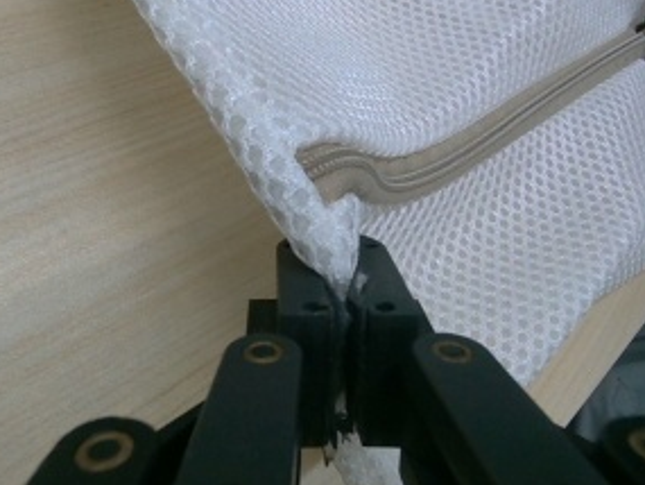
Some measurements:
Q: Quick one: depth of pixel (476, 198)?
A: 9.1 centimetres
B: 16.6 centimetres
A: B: 16.6 centimetres
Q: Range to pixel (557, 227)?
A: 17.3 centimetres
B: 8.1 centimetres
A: A: 17.3 centimetres
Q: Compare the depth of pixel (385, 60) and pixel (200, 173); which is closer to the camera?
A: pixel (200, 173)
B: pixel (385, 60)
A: A: pixel (200, 173)
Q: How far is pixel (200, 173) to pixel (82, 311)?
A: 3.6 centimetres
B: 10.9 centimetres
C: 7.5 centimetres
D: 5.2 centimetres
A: D: 5.2 centimetres
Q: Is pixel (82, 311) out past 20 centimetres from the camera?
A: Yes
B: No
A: B: No
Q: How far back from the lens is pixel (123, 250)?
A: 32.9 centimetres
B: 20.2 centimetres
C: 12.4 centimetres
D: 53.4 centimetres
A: C: 12.4 centimetres
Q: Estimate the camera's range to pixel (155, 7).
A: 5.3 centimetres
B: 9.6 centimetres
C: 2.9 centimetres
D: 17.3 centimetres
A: B: 9.6 centimetres
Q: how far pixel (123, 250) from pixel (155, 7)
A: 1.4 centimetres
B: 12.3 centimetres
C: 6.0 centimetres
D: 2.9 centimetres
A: C: 6.0 centimetres
